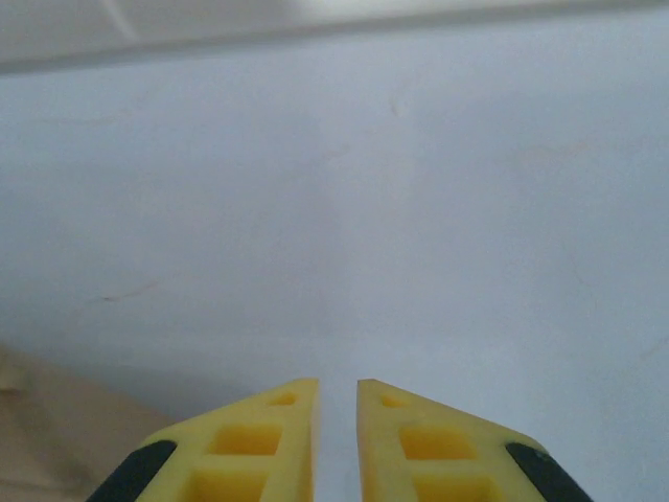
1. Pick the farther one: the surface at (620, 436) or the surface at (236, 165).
The surface at (236, 165).
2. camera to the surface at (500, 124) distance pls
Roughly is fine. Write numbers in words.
Three hundred one millimetres.
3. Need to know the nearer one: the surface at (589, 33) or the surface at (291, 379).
The surface at (291, 379).
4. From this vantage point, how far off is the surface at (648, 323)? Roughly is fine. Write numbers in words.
Two hundred thirty-four millimetres.
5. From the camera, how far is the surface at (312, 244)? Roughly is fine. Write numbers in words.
Two hundred eighty-five millimetres.
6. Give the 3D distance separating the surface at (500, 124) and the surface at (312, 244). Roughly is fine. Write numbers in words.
One hundred sixty-four millimetres.
